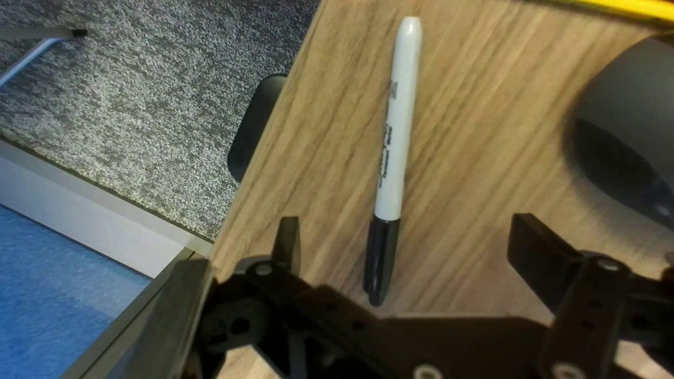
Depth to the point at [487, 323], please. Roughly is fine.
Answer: ~0.09 meters
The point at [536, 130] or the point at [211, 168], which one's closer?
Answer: the point at [536, 130]
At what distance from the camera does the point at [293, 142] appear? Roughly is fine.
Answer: ~0.18 meters
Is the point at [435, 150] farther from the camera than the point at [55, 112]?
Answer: no
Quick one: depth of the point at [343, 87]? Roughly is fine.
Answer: ~0.16 meters
